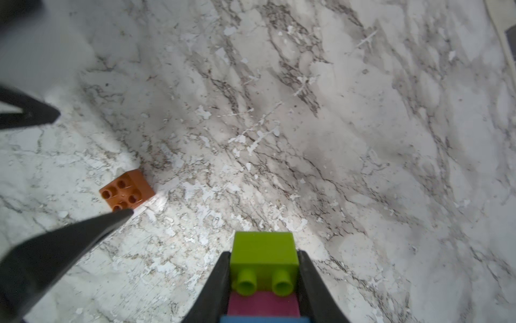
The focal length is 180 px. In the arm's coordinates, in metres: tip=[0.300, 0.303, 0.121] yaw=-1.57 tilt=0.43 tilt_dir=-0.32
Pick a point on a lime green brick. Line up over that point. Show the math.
Lime green brick: pixel (264, 261)
Going straight down, the gripper lands at: (260, 264)
Offset right in the image ≈ -0.001 m
Offset up in the image ≈ 0.010 m
Image right, in the arm's axes = (cos(yaw), sin(yaw)) = (cos(-1.57), sin(-1.57)) = (0.001, -1.000)
Image up, in the arm's axes = (-sin(yaw), cos(yaw)) = (1.000, 0.001)
Move = offset right * image right + offset up * image up = -0.001 * (0.001, -1.000) + 0.010 * (1.000, 0.001) = (0.010, 0.001) m
Goal = tip + move = (0.300, 0.303) + (0.010, 0.001) = (0.310, 0.304) m
Length of the move = sqrt(0.010^2 + 0.001^2) = 0.010 m
Lined up already (within 0.02 m)? 0.010 < 0.02, so yes
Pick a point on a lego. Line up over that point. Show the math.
Lego: pixel (129, 190)
Going straight down, the gripper lands at: (260, 264)
Offset right in the image ≈ -0.111 m
Offset up in the image ≈ 0.020 m
Image right, in the arm's axes = (cos(yaw), sin(yaw)) = (cos(-1.57), sin(-1.57)) = (0.001, -1.000)
Image up, in the arm's axes = (-sin(yaw), cos(yaw)) = (1.000, 0.001)
Move = offset right * image right + offset up * image up = -0.111 * (0.001, -1.000) + 0.020 * (1.000, 0.001) = (0.020, 0.111) m
Goal = tip + move = (0.300, 0.303) + (0.020, 0.111) = (0.320, 0.414) m
Length of the move = sqrt(0.020^2 + 0.111^2) = 0.113 m
Lined up already (within 0.02 m)? 0.113 >= 0.02, so no
